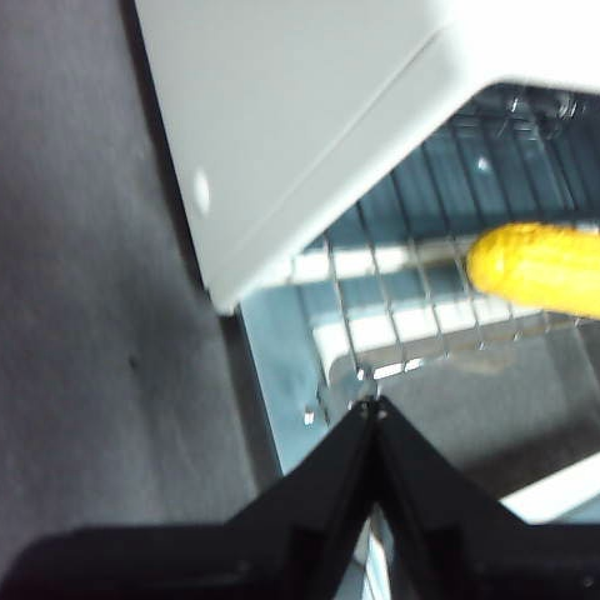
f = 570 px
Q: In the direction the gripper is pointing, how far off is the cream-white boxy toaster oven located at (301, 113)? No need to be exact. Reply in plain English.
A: 0.06 m from the fingertips.
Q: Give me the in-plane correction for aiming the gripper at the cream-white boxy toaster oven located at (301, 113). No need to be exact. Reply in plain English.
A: 0.02 m to the left and 0.06 m up, then it's aligned.
